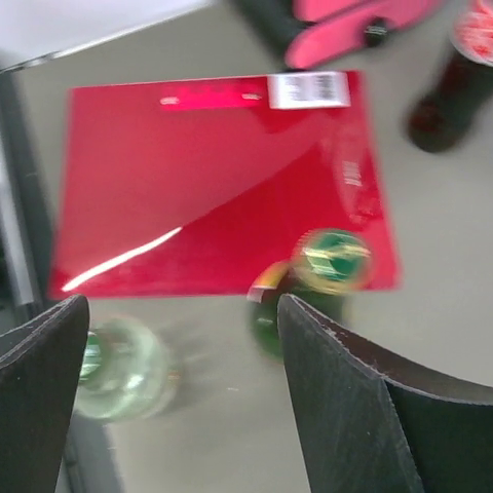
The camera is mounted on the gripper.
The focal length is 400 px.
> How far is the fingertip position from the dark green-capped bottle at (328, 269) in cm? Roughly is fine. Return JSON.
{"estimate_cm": 7}
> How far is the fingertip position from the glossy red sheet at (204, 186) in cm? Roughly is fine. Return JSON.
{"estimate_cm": 26}
